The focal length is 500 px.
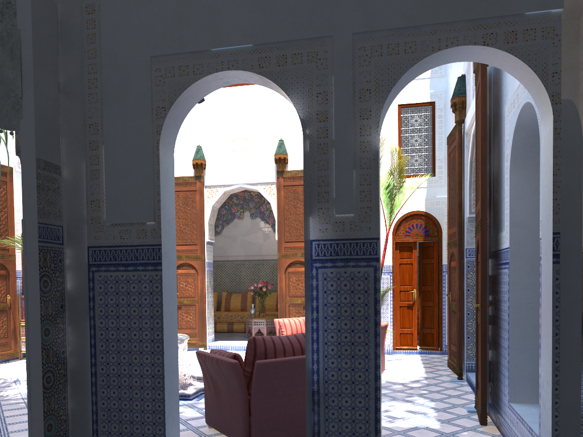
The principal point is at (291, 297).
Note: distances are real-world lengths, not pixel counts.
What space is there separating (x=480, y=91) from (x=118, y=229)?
2.40m

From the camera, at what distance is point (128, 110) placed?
2.39m

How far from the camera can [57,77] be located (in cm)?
246

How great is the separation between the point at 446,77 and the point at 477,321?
4.16 m

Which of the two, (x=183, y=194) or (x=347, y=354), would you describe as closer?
(x=347, y=354)

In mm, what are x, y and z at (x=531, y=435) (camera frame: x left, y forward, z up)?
(-1196, 2486, -690)

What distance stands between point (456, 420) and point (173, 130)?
2702 millimetres

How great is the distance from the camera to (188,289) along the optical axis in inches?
285

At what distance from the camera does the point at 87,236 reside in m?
2.47

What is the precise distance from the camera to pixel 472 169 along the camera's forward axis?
15.4ft

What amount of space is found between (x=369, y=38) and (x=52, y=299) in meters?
1.89

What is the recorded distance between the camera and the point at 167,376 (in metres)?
2.28

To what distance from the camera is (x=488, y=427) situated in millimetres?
3379

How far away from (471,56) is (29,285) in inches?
83.4

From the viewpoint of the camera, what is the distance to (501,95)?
3192 mm

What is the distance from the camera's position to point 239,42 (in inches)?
89.3

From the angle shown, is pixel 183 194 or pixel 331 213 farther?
pixel 183 194

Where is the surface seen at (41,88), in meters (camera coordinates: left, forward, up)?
(1.18, 2.35, 0.99)

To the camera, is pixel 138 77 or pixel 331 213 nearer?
pixel 331 213

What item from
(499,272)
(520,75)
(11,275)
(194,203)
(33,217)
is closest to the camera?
(520,75)

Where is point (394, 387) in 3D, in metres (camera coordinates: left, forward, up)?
(-0.97, 4.70, -0.85)

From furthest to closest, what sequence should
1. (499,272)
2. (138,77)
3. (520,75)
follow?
(499,272), (138,77), (520,75)

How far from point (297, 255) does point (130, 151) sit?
4574 millimetres
